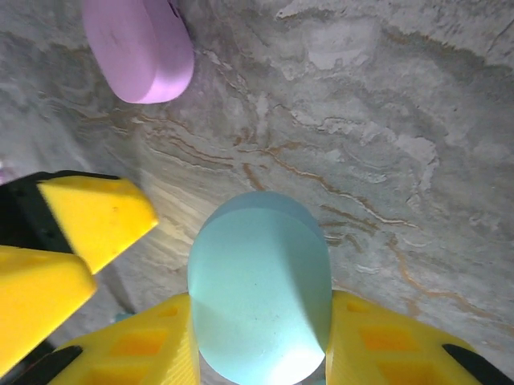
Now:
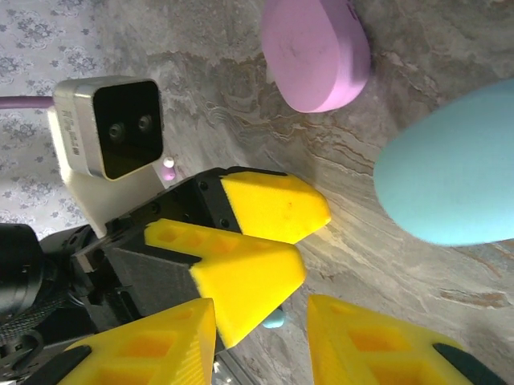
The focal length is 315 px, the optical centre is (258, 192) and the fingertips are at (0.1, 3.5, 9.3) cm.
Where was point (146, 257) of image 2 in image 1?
out of view
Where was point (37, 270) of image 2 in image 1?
out of view
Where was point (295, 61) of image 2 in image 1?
[118, 49]
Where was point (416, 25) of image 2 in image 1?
[227, 29]
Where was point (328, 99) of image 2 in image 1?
[151, 89]
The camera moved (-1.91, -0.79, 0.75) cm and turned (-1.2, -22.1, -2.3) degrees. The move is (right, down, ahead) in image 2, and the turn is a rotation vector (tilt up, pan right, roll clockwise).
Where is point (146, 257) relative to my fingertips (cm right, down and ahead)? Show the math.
Same point in image 1: out of view, so can't triangulate
Depth ≈ 11.0 cm
Right of the camera = (x - centre x) * depth / focal length = (146 - 258) * 11.0 / 315 = -3.9 cm
Down from the camera = (y - centre y) * depth / focal length = (257 - 192) * 11.0 / 315 = 2.3 cm
From the fingertips = (right, down, depth) - fingertips = (-3.9, 2.3, 11.0) - (0.1, 3.5, 9.3) = (-4.0, -1.2, 1.7) cm
Between the fingers? no
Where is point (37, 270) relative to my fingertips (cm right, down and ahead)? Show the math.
Same point in image 1: out of view, so can't triangulate
Depth ≈ 17.4 cm
Right of the camera ≈ -12.4 cm
Down from the camera ≈ 4.4 cm
From the fingertips = (right, down, depth) - fingertips = (-12.4, 4.4, 17.4) - (0.1, 3.5, 9.3) = (-12.5, 0.9, 8.1) cm
Between the fingers? no
